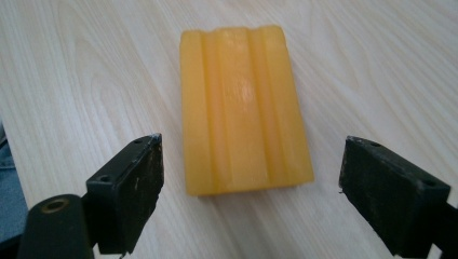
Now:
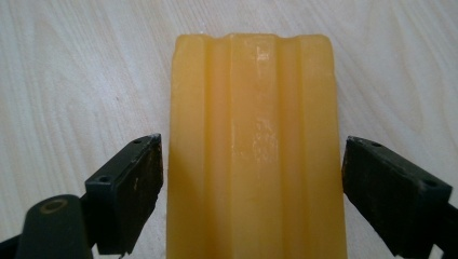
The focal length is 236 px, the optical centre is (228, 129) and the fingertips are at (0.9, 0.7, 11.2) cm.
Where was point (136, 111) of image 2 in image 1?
[155, 98]
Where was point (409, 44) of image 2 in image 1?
[340, 35]
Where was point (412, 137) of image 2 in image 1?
[352, 93]
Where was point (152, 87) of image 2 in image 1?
[165, 80]
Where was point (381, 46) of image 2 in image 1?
[322, 38]
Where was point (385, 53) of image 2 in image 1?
[325, 42]
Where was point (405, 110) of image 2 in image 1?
[344, 76]
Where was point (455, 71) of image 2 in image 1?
[373, 50]
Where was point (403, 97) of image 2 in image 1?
[342, 68]
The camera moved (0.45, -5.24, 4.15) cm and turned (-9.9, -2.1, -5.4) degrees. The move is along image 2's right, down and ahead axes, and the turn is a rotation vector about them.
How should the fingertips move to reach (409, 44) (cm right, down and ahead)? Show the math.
In image 1: (340, 35)
Lens distortion: small
With the camera's turn undone = (340, 35) rotated by (9.9, 2.1, 5.4) degrees = (373, -6)
Parallax in y = -6 - 44 = -50 px
Pixels from centre = -6 - 129 = -135 px
Depth = (focal length · move down - pixels from centre · move ahead) / parallax = (236 · (-5.24) - (-135) · 4.15) / (-50) = (-1236.64 - (-560.25)) / (-50) = -676.39 / (-50) = 13.5 cm
Right of the camera ≈ 10.5 cm
Down from the camera ≈ -4.9 cm
From the fingertips = (right, down, depth) - fingertips = (10.5, -4.9, 13.5) - (0.9, 0.7, 11.2) = (9.6, -5.6, 2.3) cm
Between the fingers? no
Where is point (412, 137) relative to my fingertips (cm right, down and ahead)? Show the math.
In image 1: (352, 93)
Lens distortion: small
With the camera's turn undone = (352, 93) rotated by (9.9, 2.1, 5.4) degrees = (373, 62)
Parallax in y = 62 - 137 = -75 px
Pixels from centre = 62 - 129 = -67 px
Depth = (focal length · move down - pixels from centre · move ahead) / parallax = (236 · (-5.24) - (-67) · 4.15) / (-75) = (-1236.64 - (-278.05)) / (-75) = -958.59 / (-75) = 12.8 cm
Right of the camera = (x - centre x) · depth / focal length = (412 - 228) · 12.8 / 236 = 10.0 cm
Down from the camera = (y - centre y) · depth / focal length = (137 - 129) · 12.8 / 236 = 0.4 cm
From the fingertips = (right, down, depth) - fingertips = (10.0, 0.4, 12.8) - (0.9, 0.7, 11.2) = (9.1, -0.3, 1.6) cm
Between the fingers? no
